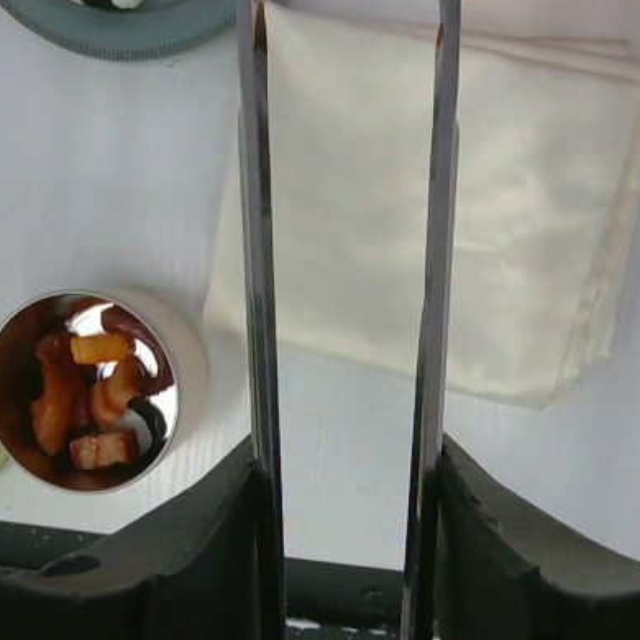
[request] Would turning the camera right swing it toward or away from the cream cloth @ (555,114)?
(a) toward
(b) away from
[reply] a
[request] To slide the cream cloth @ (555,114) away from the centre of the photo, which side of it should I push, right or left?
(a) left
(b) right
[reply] a
